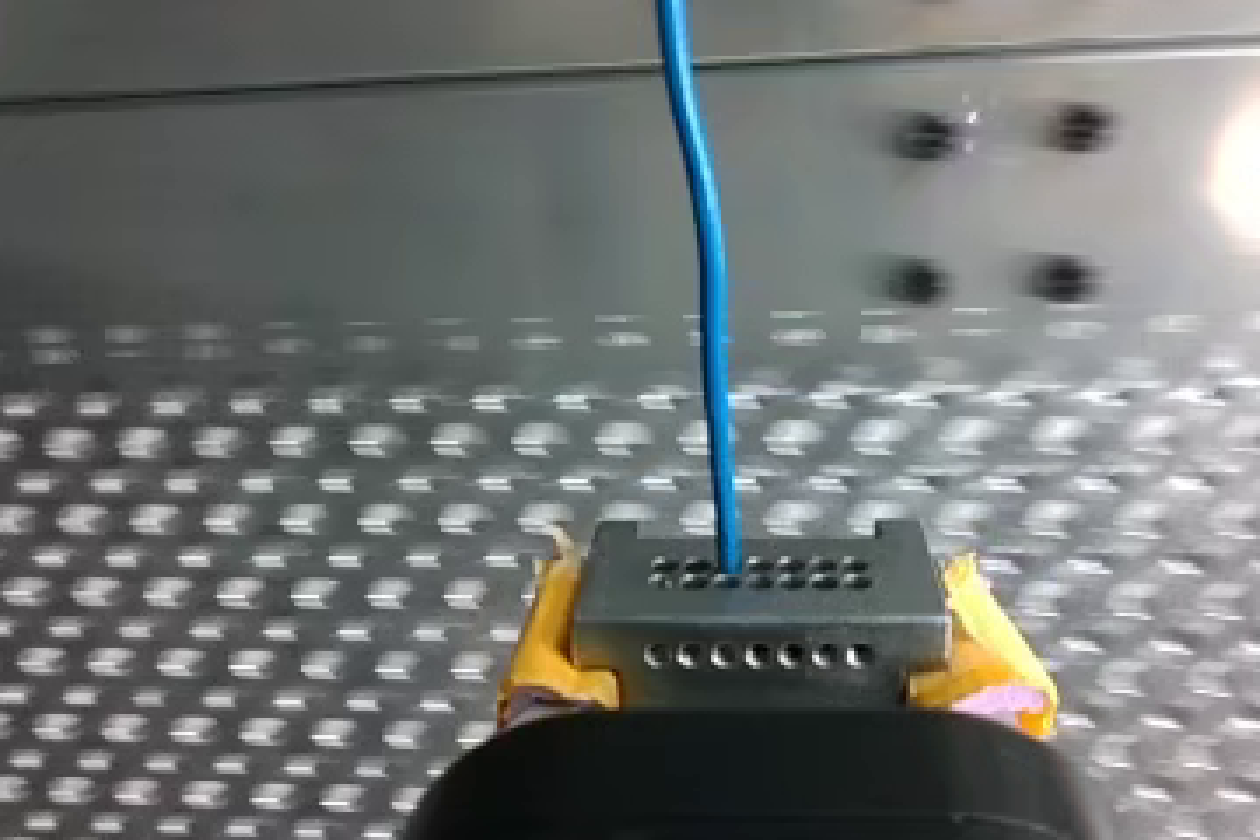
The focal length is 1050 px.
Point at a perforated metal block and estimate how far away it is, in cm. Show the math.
Pixel: (810, 631)
Opposite edges: (579, 614), (946, 614)
Apparent span = 946 − 579 = 367 px
Physical span ≈ 3.9 cm
Distance from the camera = focal length × physical span ÷ apparent span = 1050 × 3.9 ÷ 367 = 11.2 cm
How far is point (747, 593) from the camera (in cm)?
11.6
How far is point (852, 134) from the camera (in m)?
0.22
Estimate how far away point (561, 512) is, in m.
0.25
